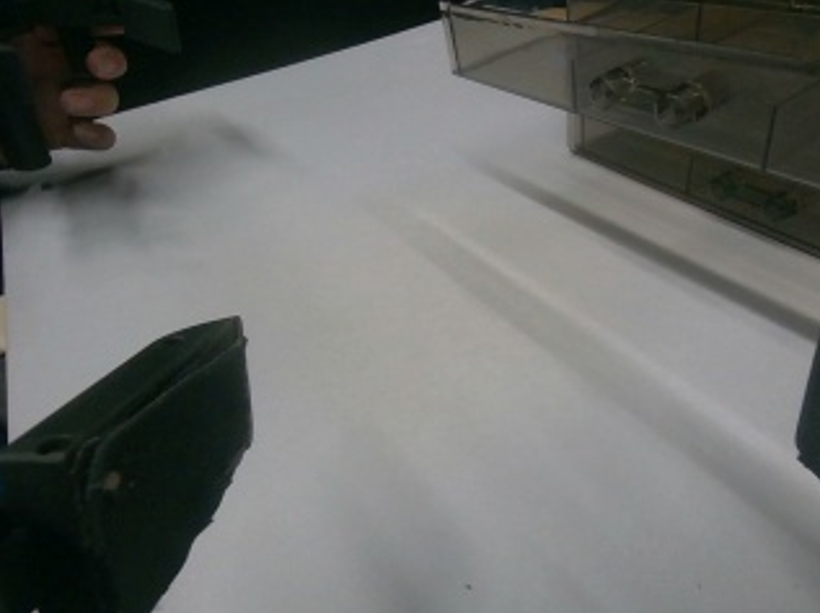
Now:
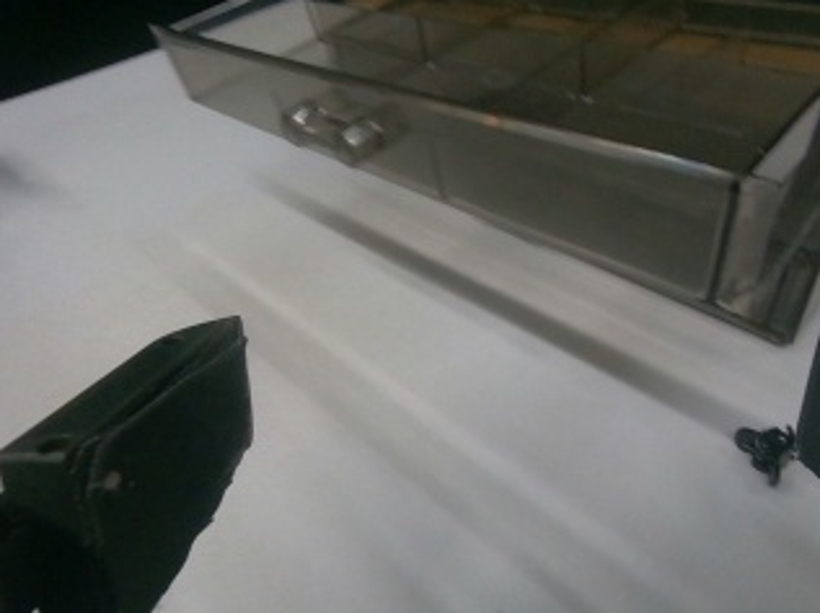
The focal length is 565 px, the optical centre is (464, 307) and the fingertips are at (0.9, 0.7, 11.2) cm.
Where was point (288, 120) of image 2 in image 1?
[597, 84]
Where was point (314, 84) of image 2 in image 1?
[630, 51]
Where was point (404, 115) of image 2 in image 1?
[727, 84]
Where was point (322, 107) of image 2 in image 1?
[631, 74]
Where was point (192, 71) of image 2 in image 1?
[467, 43]
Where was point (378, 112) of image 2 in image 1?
[700, 80]
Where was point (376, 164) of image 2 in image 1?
[689, 133]
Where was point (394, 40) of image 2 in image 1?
[659, 29]
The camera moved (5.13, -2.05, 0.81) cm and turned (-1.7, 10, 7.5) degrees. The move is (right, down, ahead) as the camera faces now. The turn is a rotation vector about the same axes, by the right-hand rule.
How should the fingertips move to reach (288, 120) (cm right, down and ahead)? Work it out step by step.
In image 1: (597, 84)
Lens distortion: small
With the camera's turn undone = (597, 84) rotated by (1.7, -10, -7.5) degrees = (467, 60)
Parallax in x = 467 - 288 = 179 px
Pixels from centre = 467 - 464 = 3 px
Depth = (focal length * move right - pixels from centre * move ahead) / parallax = (565 * 5.13 - 3 * 0.81) / 179 = (2898.45 - 2.43) / 179 = 2896.02 / 179 = 16.2 cm
Right of the camera = (x - centre x) * depth / focal length = (288 - 464) * 16.2 / 565 = -5.0 cm
Down from the camera = (y - centre y) * depth / focal length = (120 - 307) * 16.2 / 565 = -5.4 cm
Offset = (right, down, depth) - fingertips = (-5.0, -5.4, 16.2) - (0.9, 0.7, 11.2) = (-5.9, -6.1, 5.0) cm
Would closing now pinch that exact spot? no
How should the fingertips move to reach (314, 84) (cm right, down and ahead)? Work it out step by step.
In image 1: (630, 51)
Lens distortion: small
With the camera's turn undone = (630, 51) rotated by (1.7, -10, -7.5) degrees = (494, 26)
Parallax in x = 494 - 314 = 180 px
Pixels from centre = 494 - 464 = 30 px
Depth = (focal length * move right - pixels from centre * move ahead) / parallax = (565 * 5.13 - 30 * 0.81) / 180 = (2898.45 - 24.3) / 180 = 2874.15 / 180 = 16.0 cm
Right of the camera = (x - centre x) * depth / focal length = (314 - 464) * 16.0 / 565 = -4.2 cm
Down from the camera = (y - centre y) * depth / focal length = (84 - 307) * 16.0 / 565 = -6.3 cm
Offset = (right, down, depth) - fingertips = (-4.2, -6.3, 16.0) - (0.9, 0.7, 11.2) = (-5.1, -7.0, 4.8) cm
Would closing now pinch that exact spot? no
